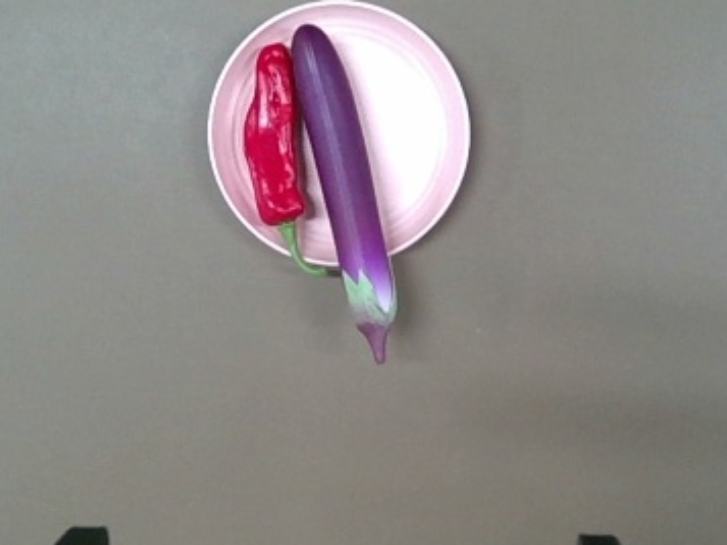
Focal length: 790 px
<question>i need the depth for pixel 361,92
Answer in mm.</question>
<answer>613</answer>
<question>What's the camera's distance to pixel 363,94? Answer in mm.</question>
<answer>613</answer>
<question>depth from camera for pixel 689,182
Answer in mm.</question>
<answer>609</answer>
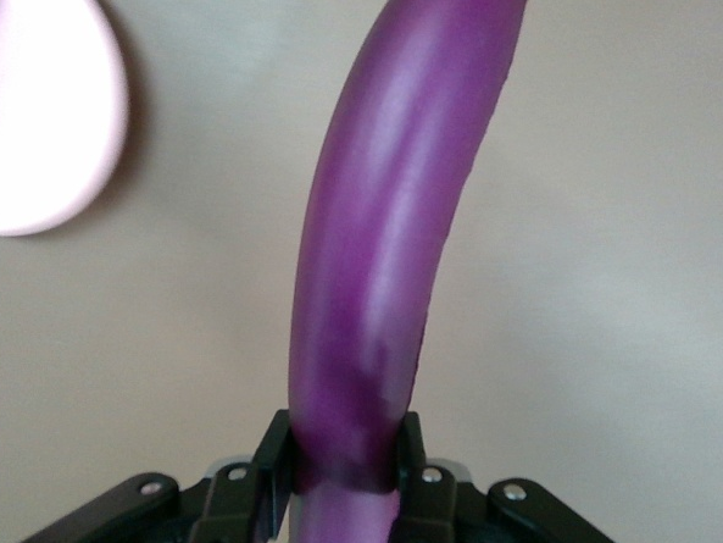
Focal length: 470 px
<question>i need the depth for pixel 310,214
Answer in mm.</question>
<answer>119</answer>
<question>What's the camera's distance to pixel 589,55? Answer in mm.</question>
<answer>313</answer>
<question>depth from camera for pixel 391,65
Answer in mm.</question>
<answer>101</answer>
